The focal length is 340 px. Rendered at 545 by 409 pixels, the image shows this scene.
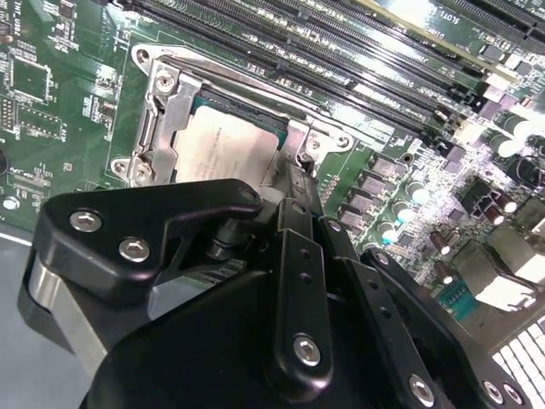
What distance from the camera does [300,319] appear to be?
71 millimetres

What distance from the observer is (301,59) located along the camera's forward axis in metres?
0.138

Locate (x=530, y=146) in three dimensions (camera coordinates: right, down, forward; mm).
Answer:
(120, -26, 154)

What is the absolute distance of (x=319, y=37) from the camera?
0.133 metres

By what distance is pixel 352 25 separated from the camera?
0.429ft

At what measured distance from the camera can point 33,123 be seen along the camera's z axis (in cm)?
15.9

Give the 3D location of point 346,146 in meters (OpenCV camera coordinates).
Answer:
(0.035, -0.026, 0.158)

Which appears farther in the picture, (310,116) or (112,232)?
(310,116)

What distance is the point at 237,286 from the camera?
0.083 meters

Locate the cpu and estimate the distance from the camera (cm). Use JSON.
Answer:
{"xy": [226, 148], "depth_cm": 15.3}

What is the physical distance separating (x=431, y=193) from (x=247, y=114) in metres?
0.100

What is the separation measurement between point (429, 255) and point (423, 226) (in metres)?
0.021

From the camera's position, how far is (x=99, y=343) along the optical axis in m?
0.063

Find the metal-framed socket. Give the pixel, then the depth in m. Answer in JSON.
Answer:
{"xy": [157, 110], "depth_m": 0.147}

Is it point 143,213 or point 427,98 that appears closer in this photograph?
point 143,213

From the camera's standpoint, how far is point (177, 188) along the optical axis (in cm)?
10.0

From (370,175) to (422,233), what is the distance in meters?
0.050

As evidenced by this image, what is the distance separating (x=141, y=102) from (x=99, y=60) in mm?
23

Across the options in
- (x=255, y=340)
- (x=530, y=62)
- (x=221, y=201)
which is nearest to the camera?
(x=255, y=340)
